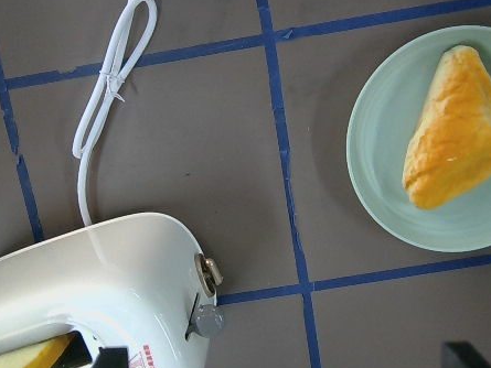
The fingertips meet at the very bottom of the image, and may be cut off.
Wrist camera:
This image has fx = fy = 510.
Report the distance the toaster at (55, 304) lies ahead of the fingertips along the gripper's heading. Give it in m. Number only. 0.170
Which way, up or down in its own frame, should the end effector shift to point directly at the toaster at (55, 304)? down
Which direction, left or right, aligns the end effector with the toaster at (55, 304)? left
